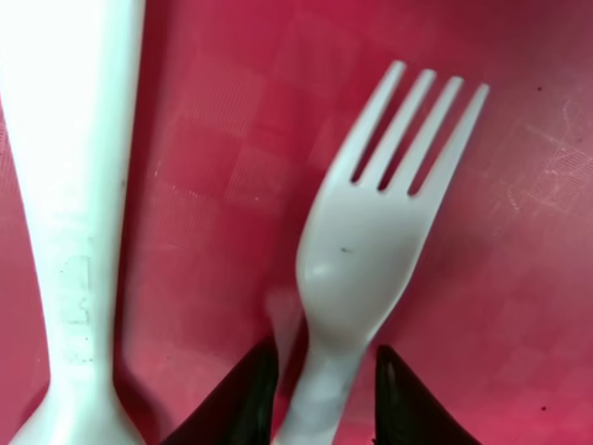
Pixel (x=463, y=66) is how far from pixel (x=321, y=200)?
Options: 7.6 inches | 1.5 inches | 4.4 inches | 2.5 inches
1.5 inches
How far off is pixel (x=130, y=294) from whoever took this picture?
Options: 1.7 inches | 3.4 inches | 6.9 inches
3.4 inches
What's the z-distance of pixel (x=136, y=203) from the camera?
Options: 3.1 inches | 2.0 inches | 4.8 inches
3.1 inches
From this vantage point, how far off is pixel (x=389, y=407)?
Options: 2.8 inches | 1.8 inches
2.8 inches
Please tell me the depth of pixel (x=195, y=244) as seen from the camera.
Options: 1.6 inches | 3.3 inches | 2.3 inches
3.3 inches
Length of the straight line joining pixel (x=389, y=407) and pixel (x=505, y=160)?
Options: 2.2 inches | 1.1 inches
2.2 inches
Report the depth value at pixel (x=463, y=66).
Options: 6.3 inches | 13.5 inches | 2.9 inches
2.9 inches
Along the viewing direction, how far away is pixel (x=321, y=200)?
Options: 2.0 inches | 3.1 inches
3.1 inches
